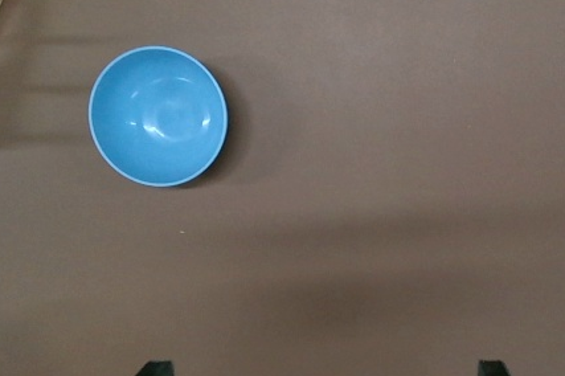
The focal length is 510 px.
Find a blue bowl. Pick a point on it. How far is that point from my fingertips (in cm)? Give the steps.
Where the fingertips would meet: at (327, 371), depth ≈ 16.4 cm
Blue bowl: at (158, 106), depth ≈ 52.7 cm
Forward = object depth − fingertip depth = 52.7 − 16.4 = 36.3 cm
Right of the fingertips ≈ -19.8 cm
Down from the fingertips ≈ -13.6 cm
Distance = √(forward² + right² + down²) = √(36.3² + (-19.8)² + (-13.6)²) = 43.5 cm
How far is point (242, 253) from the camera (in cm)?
55.7
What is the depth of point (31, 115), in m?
0.543
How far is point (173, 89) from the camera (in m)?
0.524
